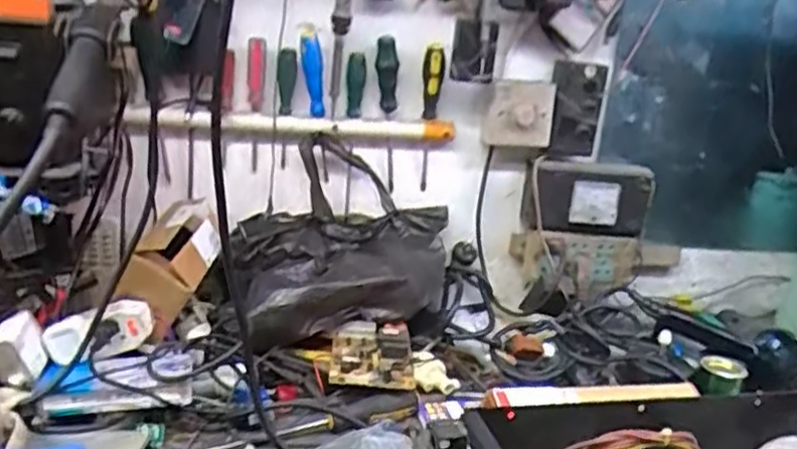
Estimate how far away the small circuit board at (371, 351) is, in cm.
84.4
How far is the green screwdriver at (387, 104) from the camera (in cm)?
93.8
